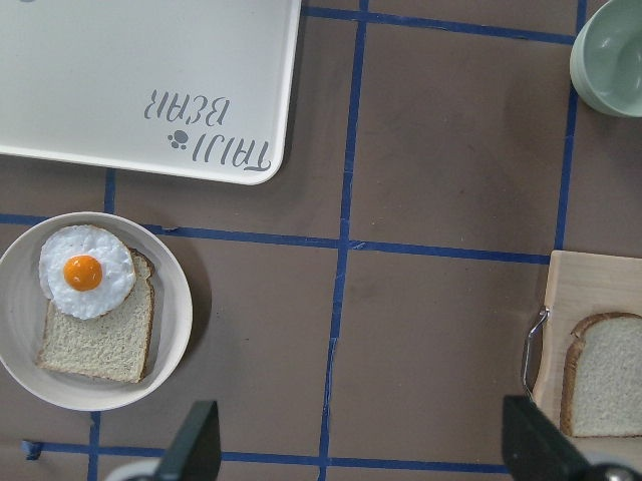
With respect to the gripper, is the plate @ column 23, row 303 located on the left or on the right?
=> left
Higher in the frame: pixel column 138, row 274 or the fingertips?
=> pixel column 138, row 274
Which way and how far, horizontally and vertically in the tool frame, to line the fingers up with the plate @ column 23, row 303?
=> 31.4 cm left and 3.9 cm down
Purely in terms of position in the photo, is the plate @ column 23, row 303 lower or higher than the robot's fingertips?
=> higher
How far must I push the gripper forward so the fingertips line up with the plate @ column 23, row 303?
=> 30.3 cm
